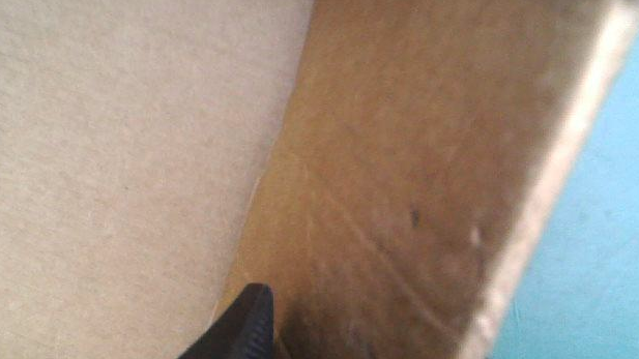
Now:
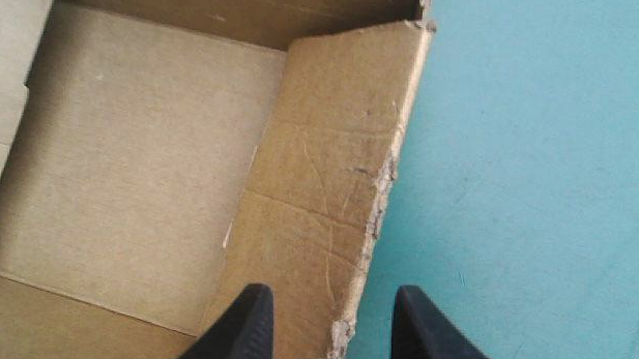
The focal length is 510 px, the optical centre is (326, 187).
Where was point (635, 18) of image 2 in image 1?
out of view
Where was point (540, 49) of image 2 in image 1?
out of view
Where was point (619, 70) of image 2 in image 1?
out of view
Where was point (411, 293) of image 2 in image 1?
on the gripper
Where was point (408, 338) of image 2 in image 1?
on the gripper
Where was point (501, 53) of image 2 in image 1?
out of view
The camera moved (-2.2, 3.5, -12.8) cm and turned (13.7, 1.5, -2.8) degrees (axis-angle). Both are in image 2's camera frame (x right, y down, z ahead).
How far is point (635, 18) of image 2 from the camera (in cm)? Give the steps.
In image 1: out of view, so can't triangulate
Depth by eye ≈ 28.2 cm
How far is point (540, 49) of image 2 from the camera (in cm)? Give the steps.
In image 1: out of view, so can't triangulate
Depth by eye ≈ 28.7 cm
